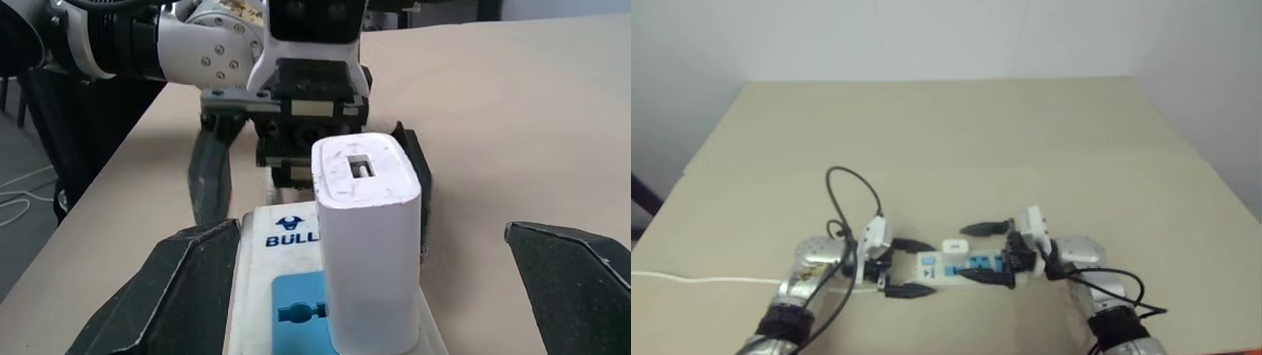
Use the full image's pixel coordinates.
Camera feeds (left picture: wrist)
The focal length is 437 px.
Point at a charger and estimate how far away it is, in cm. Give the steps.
Pixel: (368, 246)
Opposite edges: (322, 251), (419, 239)
Apparent span = √((419 - 322)² + (251 - 239)²) = 98 px
Actual span ≈ 2.1 cm
Distance from the camera = focal length × actual span / apparent span = 437 × 2.1 / 98 = 9.4 cm
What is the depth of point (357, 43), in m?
0.203
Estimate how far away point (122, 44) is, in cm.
26.9
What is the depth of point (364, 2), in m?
0.181
